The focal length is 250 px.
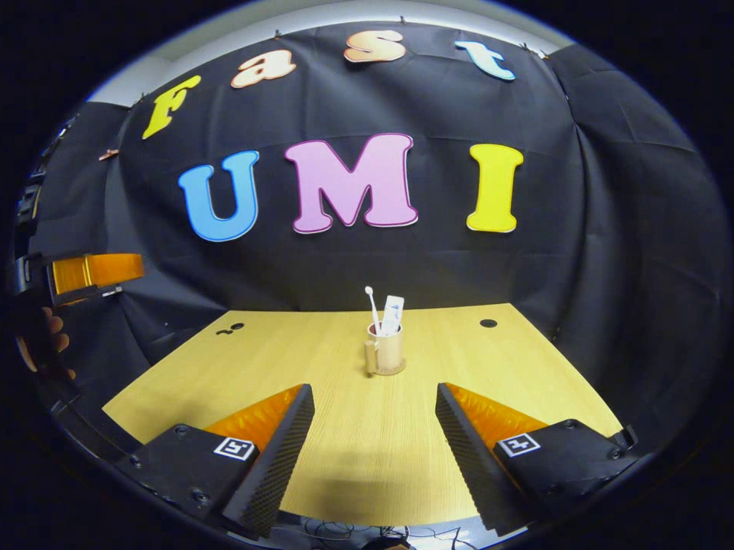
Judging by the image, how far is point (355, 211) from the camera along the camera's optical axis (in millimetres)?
673

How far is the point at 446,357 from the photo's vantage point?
54.6cm

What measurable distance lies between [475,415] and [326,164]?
27.15 inches

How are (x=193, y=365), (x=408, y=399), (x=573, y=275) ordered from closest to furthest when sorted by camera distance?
(x=408, y=399), (x=193, y=365), (x=573, y=275)

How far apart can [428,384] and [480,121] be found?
805 millimetres

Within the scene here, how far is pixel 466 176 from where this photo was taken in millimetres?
610

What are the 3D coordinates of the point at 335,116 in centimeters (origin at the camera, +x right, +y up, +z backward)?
(-9.0, 50.6, -55.2)

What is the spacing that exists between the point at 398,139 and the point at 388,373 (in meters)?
0.68

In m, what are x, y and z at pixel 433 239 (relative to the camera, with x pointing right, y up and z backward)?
(0.197, 0.120, -0.702)

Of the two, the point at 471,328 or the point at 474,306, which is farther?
the point at 474,306

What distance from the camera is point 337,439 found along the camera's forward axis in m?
0.33

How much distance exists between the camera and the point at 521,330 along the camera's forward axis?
1.975 feet

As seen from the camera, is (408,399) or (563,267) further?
(563,267)

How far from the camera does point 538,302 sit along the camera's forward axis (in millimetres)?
734

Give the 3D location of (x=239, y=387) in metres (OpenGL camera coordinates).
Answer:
(-0.303, -0.299, -0.468)

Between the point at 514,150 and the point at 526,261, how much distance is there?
0.41m

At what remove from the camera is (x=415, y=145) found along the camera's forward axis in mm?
586

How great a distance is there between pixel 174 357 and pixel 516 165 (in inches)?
48.92

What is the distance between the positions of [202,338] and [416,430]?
0.75m

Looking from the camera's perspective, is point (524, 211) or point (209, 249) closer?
point (524, 211)

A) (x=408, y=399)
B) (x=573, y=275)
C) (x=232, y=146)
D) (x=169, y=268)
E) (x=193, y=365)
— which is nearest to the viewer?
(x=408, y=399)

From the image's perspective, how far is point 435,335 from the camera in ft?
2.16

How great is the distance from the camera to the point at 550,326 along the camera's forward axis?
2.357 feet
